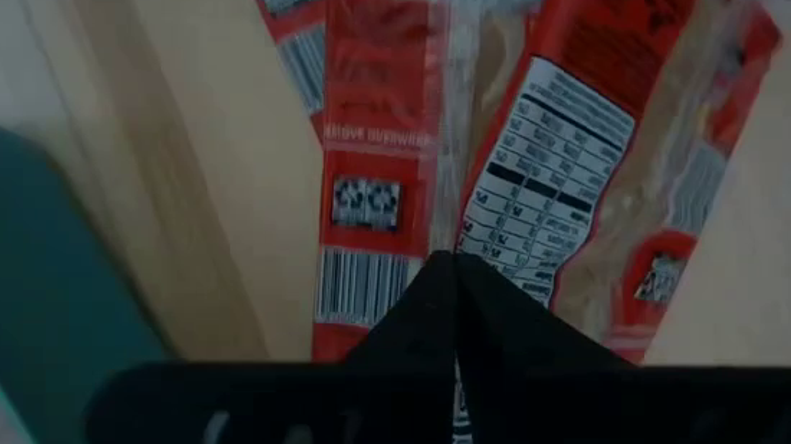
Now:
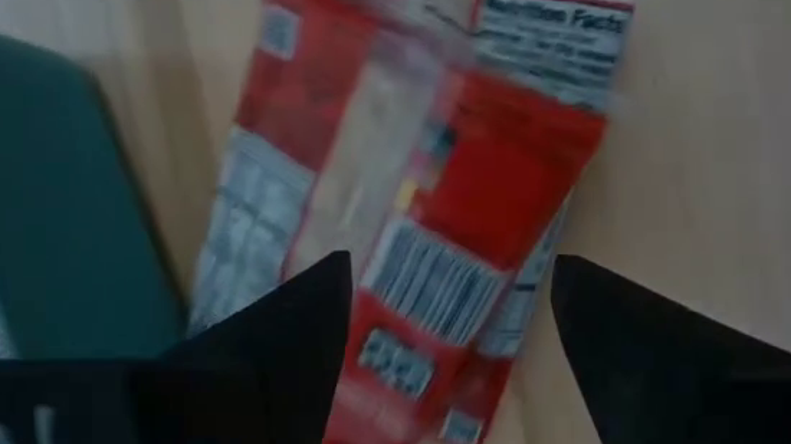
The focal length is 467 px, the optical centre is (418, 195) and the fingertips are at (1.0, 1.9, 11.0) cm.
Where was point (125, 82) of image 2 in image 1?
[89, 154]
